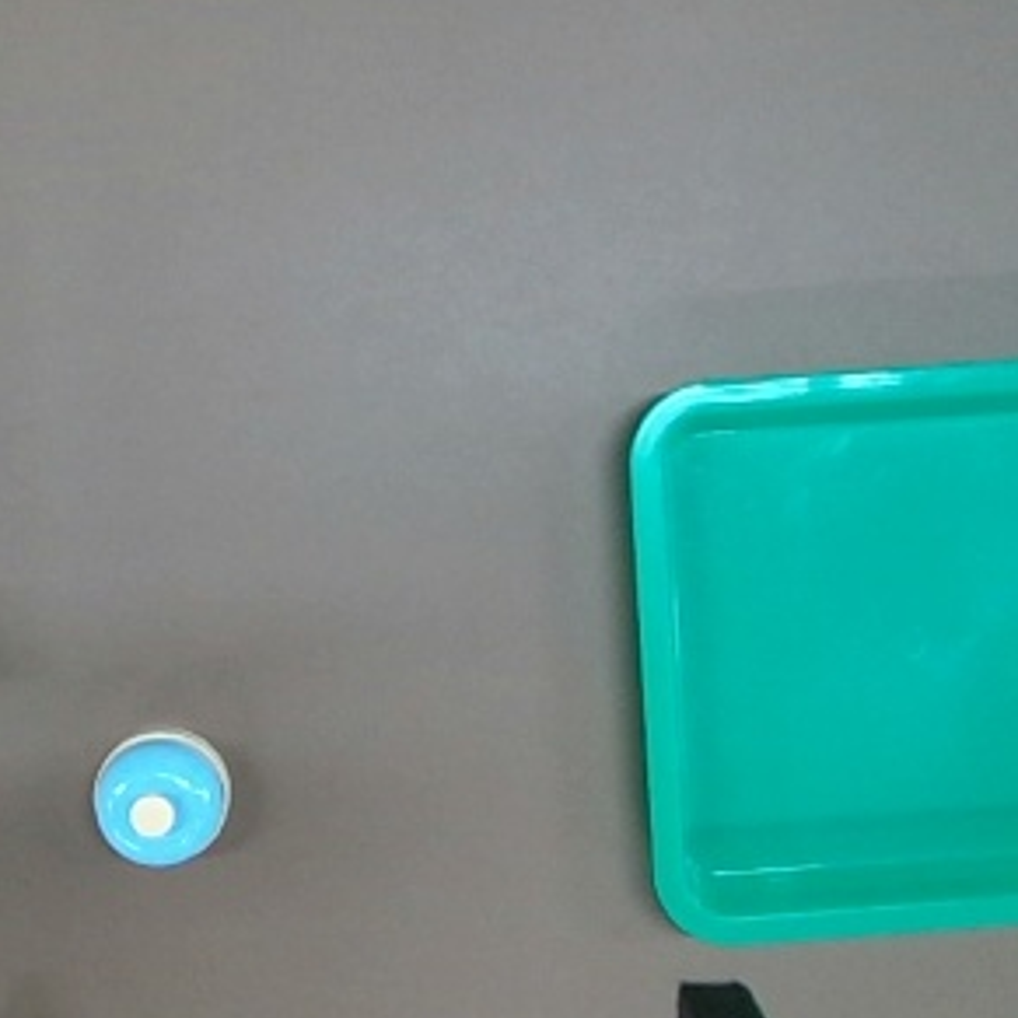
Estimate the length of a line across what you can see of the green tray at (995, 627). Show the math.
Real span ≈ 26.4 cm
Opposite edges: (979, 366), (1017, 921)
Span in the image = √((1017 − 979)² + (921 − 366)²) = 556 px
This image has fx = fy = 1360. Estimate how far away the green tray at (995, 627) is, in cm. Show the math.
Depth = focal length × real span ÷ span in the image = 1360 × 26.4 ÷ 556 = 64.6 cm
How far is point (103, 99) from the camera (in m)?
0.635
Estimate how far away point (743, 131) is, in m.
0.638
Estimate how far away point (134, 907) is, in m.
0.662
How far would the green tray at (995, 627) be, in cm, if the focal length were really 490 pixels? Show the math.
Depth = focal length × real span ÷ span in the image = 490 × 26.4 ÷ 556 = 23.3 cm
